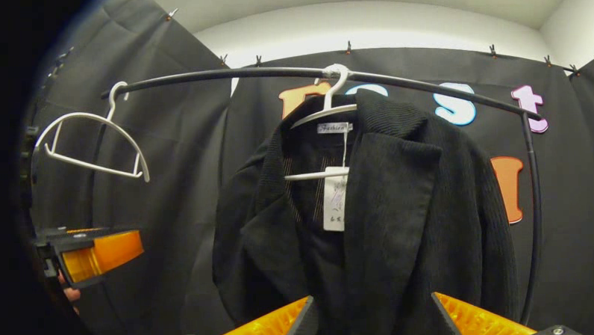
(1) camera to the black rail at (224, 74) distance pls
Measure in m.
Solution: 0.390 metres from the camera.
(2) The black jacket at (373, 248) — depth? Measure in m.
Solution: 0.194 metres or so.
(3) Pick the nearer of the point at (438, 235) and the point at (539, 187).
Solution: The point at (438, 235) is the nearer one.
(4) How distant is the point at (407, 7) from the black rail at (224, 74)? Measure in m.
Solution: Close to 1.893 metres.
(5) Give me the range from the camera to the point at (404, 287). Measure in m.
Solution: Somewhere near 0.164 metres.
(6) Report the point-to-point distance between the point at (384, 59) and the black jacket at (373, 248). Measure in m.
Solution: I'd say 1.210 metres.
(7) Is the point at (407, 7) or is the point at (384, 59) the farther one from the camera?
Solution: The point at (407, 7) is the more distant one.
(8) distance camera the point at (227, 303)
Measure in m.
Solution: 0.329 metres from the camera.
